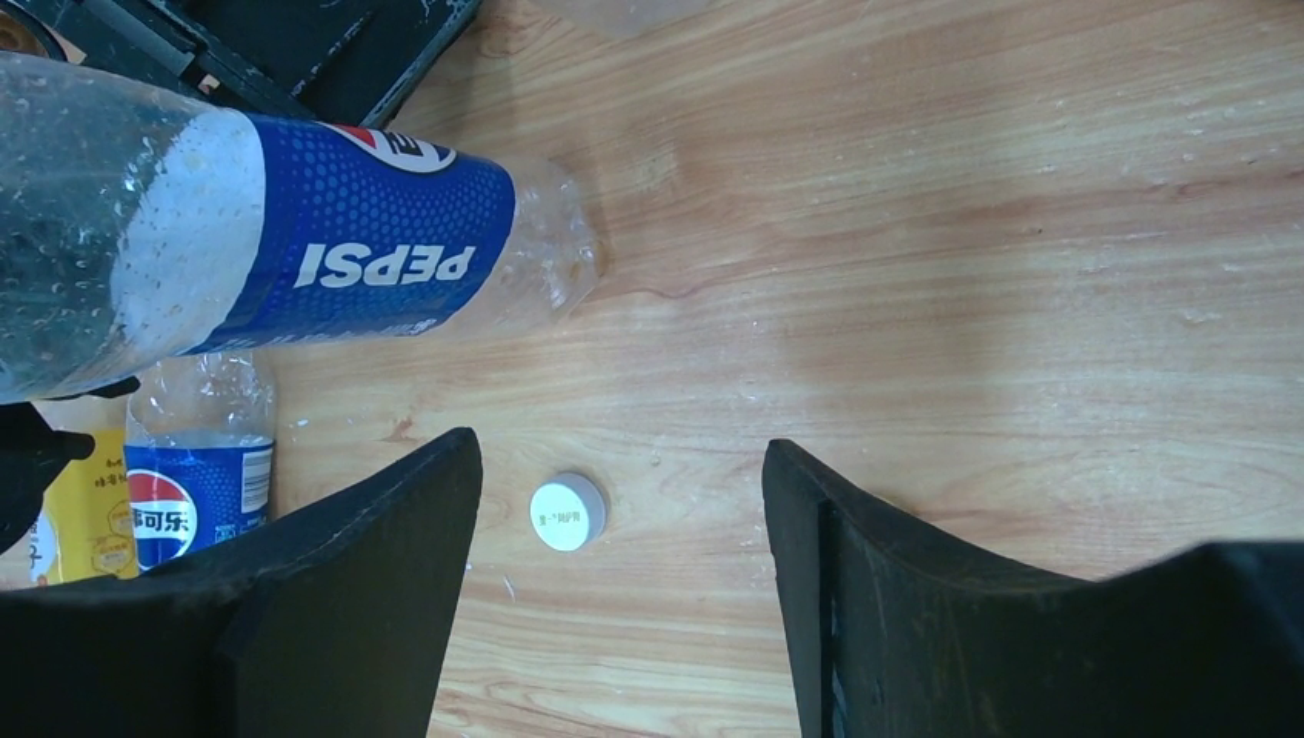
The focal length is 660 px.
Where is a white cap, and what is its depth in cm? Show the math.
Position in the image: (568, 506)
Edge pixels: (537, 533), (600, 491)
Size in the image = √((600 - 537)² + (533 - 491)²) = 76 px
Real size ≈ 3.2 cm
Distance from the camera = focal length × real size / size in the image = 660 × 3.2 / 76 = 27.8 cm
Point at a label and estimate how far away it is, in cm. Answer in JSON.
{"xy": [391, 208], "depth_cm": 15.5}
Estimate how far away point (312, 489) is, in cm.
35.7
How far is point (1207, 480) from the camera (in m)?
0.177
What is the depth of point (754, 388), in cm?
23.3
